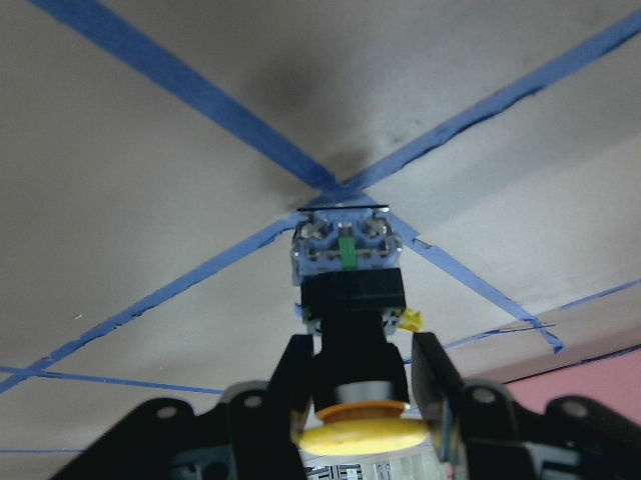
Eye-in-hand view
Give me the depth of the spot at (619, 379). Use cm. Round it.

50 cm

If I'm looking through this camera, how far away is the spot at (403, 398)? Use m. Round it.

0.13 m

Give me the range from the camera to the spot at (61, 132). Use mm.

129 mm

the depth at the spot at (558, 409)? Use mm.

102 mm

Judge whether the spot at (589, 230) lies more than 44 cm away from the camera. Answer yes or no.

no

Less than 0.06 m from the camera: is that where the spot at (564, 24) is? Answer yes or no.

no

